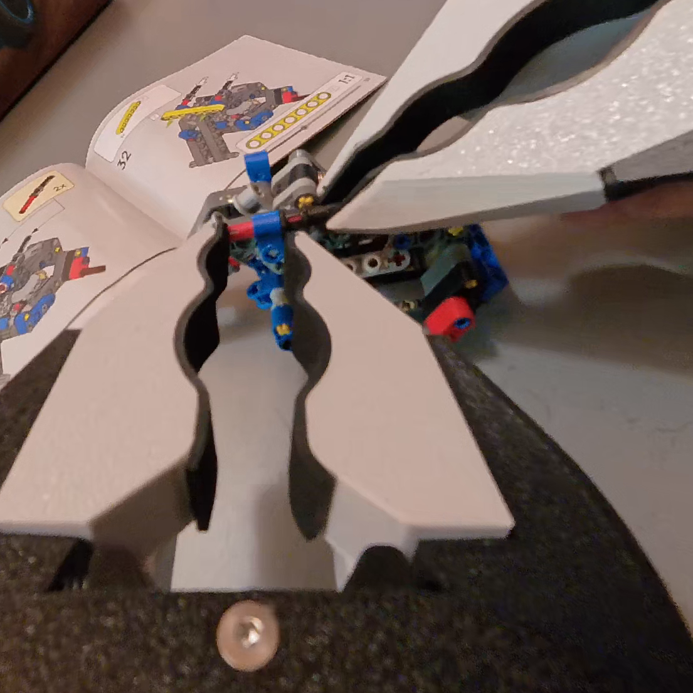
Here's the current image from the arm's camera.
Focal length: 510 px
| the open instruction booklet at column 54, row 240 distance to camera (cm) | 20.1 |
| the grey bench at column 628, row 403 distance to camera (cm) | 16.9 |
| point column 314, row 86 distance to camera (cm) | 24.8 |
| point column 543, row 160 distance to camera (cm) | 10.5 |
